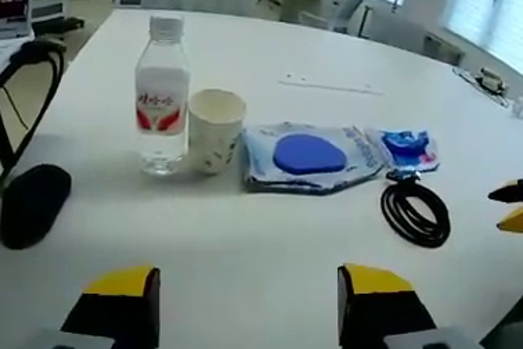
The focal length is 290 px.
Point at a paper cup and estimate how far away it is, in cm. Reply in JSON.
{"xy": [213, 129], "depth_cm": 29.1}
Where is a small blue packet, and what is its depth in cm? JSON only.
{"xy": [404, 147], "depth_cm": 43.8}
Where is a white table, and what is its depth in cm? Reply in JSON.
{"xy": [253, 241], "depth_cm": 27.3}
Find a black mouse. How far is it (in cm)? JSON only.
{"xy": [33, 207], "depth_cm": 21.9}
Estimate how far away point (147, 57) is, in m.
0.247
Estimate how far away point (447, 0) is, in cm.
220.8
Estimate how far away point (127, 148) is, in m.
0.345
